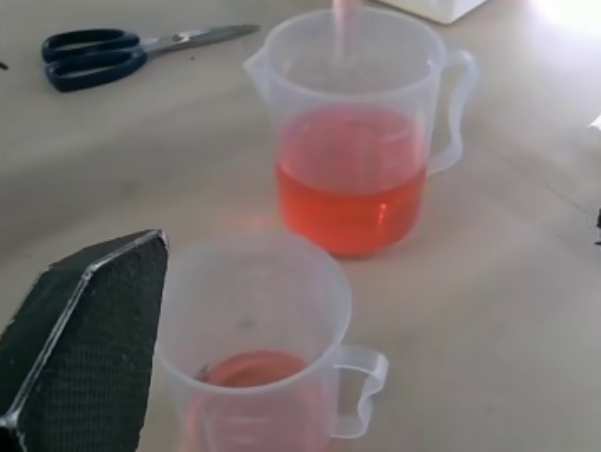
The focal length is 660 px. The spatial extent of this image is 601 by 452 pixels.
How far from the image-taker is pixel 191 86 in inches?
18.82

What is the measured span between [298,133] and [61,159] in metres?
0.182

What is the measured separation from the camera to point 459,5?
51.6cm

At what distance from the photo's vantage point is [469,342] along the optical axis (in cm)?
31.3

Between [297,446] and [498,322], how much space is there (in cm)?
13.0

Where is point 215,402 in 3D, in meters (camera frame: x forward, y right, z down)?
(0.219, -0.029, 0.058)

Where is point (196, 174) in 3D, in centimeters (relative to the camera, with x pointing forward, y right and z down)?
(40.6, -6.5, -3.2)

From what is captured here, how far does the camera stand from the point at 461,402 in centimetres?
29.0

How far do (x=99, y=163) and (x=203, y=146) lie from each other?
2.60 inches

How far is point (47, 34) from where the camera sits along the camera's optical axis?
546 mm

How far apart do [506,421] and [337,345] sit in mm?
107

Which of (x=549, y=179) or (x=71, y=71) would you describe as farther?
(x=71, y=71)

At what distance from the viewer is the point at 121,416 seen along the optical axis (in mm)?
82

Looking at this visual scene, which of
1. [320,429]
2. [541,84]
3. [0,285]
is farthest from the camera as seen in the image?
[541,84]

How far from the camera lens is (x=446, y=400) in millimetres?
291

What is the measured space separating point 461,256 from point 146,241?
0.921ft

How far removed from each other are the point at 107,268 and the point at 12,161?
0.381 m

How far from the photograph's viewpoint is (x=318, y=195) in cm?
33.6

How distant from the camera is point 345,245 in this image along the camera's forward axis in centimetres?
34.8

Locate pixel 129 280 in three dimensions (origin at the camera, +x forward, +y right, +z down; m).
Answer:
(0.087, -0.023, 0.007)

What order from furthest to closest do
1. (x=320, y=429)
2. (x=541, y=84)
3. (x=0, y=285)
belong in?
(x=541, y=84), (x=0, y=285), (x=320, y=429)

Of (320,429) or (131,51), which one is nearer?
(320,429)
